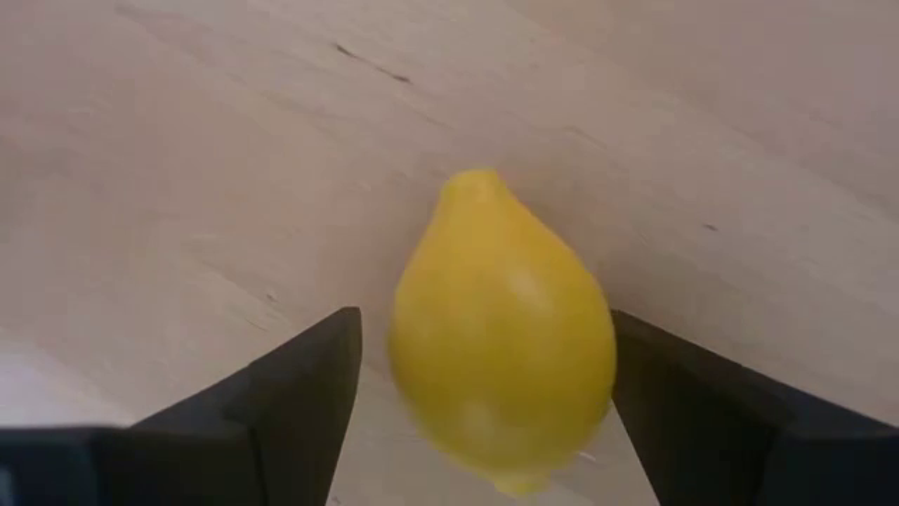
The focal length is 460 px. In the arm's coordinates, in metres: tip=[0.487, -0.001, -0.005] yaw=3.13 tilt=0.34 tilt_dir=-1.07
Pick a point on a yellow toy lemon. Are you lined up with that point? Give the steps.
Yellow toy lemon: at (502, 328)
Going straight down, the gripper lands at: (492, 326)
Gap right in the picture: about 0.004 m
Gap up in the picture: about 0.007 m
Picture right, in the arm's axes = (cos(yaw), sin(yaw)) = (cos(3.13), sin(3.13)) = (-1.000, 0.012)
Picture up, in the arm's axes = (-sin(yaw), cos(yaw)) = (-0.012, -1.000)
Move = gap right * picture right + gap up * picture up = 0.004 * (-1.000, 0.012) + 0.007 * (-0.012, -1.000) = (-0.004, -0.007) m
Goal = tip + move = (0.487, -0.001) + (-0.004, -0.007) = (0.483, -0.008) m
Length of the move = sqrt((-0.004)^2 + (-0.007)^2) = 0.008 m
Lined up (within 0.02 m)? 0.008 < 0.02, so yes
